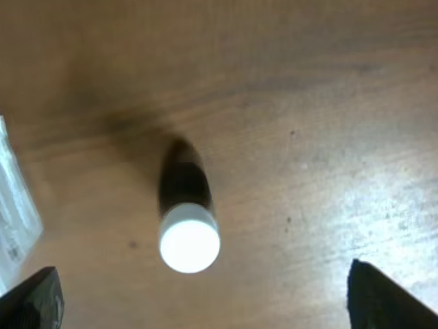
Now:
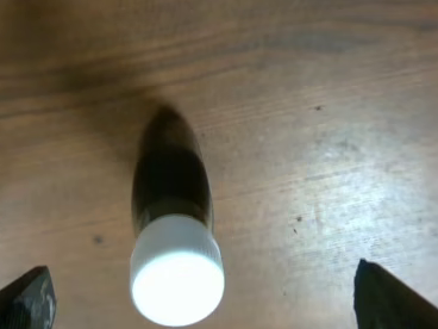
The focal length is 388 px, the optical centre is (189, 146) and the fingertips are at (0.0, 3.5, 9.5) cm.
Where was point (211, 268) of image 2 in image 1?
[213, 234]
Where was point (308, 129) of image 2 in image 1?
[287, 149]
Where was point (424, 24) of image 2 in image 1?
[364, 66]
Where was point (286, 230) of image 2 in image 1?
[279, 230]
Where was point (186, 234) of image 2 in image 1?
[193, 212]
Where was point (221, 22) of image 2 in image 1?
[214, 75]
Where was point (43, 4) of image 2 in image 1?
[90, 72]
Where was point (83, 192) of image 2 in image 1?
[121, 207]
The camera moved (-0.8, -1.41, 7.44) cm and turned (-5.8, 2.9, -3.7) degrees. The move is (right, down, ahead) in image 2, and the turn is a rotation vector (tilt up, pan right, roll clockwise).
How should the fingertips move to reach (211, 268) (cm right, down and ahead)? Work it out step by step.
In image 1: (213, 234)
Lens distortion: small
Corrected for the turn = (213, 234) rotated by (5.8, -2.9, 3.7) degrees = (189, 194)
Disparity in y = 194 - 268 = -74 px
Pixels from centre = 194 - 146 = 48 px
Depth = (focal length · move down - pixels from centre · move ahead) / disparity = (388 · (-1.41) - 48 · 7.44) / (-74) = (-547.08 - 357.12) / (-74) = -904.2 / (-74) = 12.2 cm
Right of the camera = (x - centre x) · depth / focal length = (211 - 189) · 12.2 / 388 = 0.7 cm
Down from the camera = (y - centre y) · depth / focal length = (268 - 146) · 12.2 / 388 = 3.8 cm
From the fingertips = (right, down, depth) - fingertips = (0.7, 3.8, 12.2) - (0.0, 3.5, 9.5) = (0.7, 0.3, 2.7) cm
Between the fingers? no
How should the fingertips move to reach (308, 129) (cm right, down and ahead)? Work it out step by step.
In image 1: (287, 149)
Lens distortion: small
Corrected for the turn = (287, 149) rotated by (5.8, -2.9, 3.7) degrees = (268, 115)
Disparity in x = 268 - 308 = -40 px
Pixels from centre = 268 - 189 = 79 px
Depth = (focal length · move right - pixels from centre · move ahead) / disparity = (388 · (-0.8) - 79 · 7.44) / (-40) = (-310.4 - 587.76) / (-40) = -898.16 / (-40) = 22.5 cm
Right of the camera = (x - centre x) · depth / focal length = (308 - 189) · 22.5 / 388 = 6.9 cm
Down from the camera = (y - centre y) · depth / focal length = (129 - 146) · 22.5 / 388 = -1.0 cm
From the fingertips = (right, down, depth) - fingertips = (6.9, -1.0, 22.5) - (0.0, 3.5, 9.5) = (6.9, -4.5, 13.0) cm
Between the fingers? no
